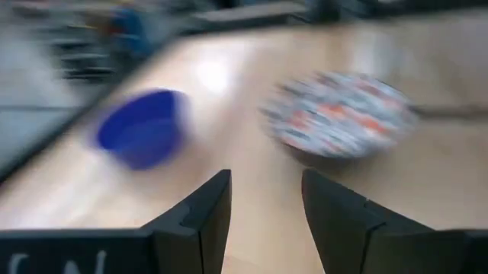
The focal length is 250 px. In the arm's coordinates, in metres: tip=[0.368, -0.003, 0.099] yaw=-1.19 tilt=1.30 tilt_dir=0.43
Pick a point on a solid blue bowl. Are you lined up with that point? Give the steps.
Solid blue bowl: at (139, 135)
Spot straight below the gripper: below the picture
Error right in the picture ≈ -0.177 m
Error up in the picture ≈ 0.207 m
Picture right, in the arm's axes = (cos(yaw), sin(yaw)) = (cos(-1.19), sin(-1.19)) = (0.372, -0.928)
Picture up, in the arm's axes = (-sin(yaw), cos(yaw)) = (0.928, 0.372)
Move = error right × picture right + error up × picture up = -0.177 × (0.372, -0.928) + 0.207 × (0.928, 0.372) = (0.126, 0.241) m
Goal = tip + move = (0.368, -0.003) + (0.126, 0.241) = (0.494, 0.238) m
Distance to move = √(0.126² + 0.241²) = 0.272 m
Lined up (within 0.02 m)? 0.272 ≥ 0.02, so no
